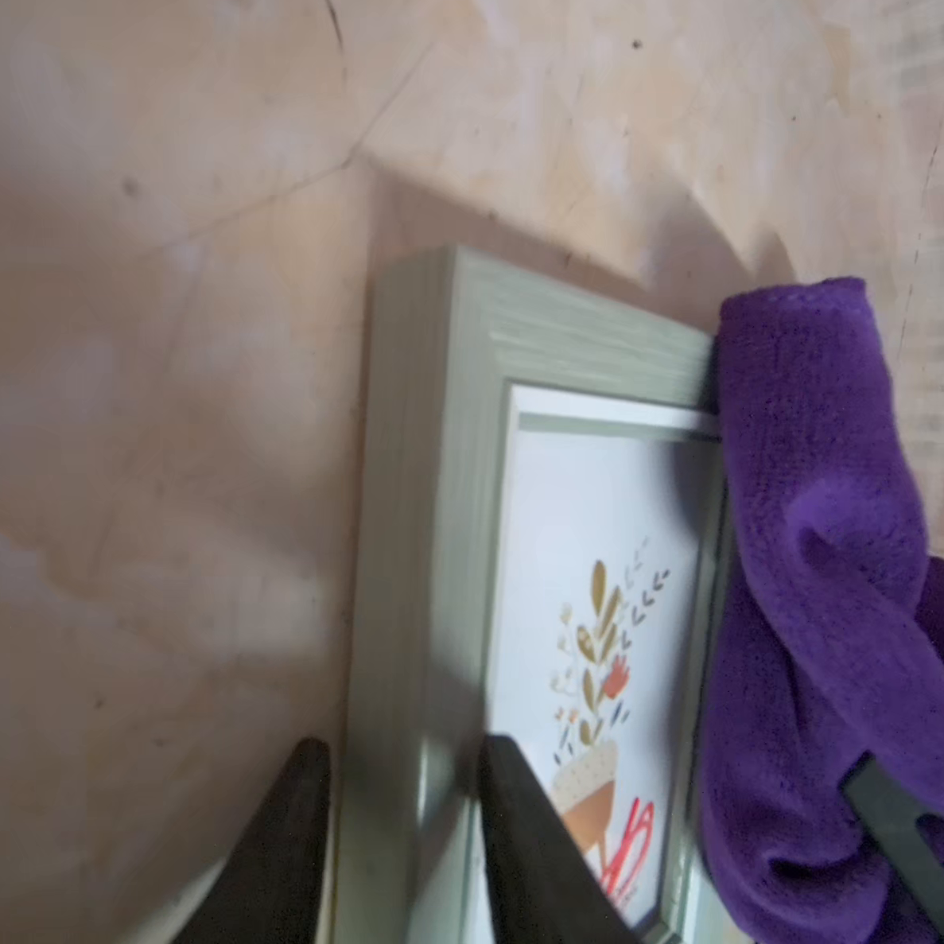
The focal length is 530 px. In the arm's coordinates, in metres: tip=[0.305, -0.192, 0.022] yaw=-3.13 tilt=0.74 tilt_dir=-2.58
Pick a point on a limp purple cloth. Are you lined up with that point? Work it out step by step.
Limp purple cloth: at (877, 655)
Where the gripper would land if it went straight down: (397, 765)
Gap right in the image ≈ 0.101 m
Gap up in the image ≈ 0.006 m
Image right, in the arm's axes = (cos(yaw), sin(yaw)) = (cos(-3.13), sin(-3.13)) = (-1.000, -0.012)
Image up, in the arm's axes = (-sin(yaw), cos(yaw)) = (0.012, -1.000)
Move = gap right × image right + gap up × image up = 0.101 × (-1.000, -0.012) + 0.006 × (0.012, -1.000) = (-0.101, -0.007) m
Target = tip + move = (0.305, -0.192) + (-0.101, -0.007) = (0.204, -0.199) m
Length of the move = √((-0.101)² + (-0.007)²) = 0.101 m
Lined up (within 0.02 m)? 0.101 ≥ 0.02, so no
